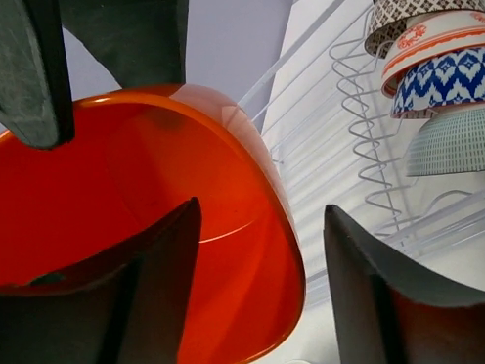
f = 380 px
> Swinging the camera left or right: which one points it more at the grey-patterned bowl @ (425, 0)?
Right
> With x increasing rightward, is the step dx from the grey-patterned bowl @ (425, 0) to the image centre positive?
No
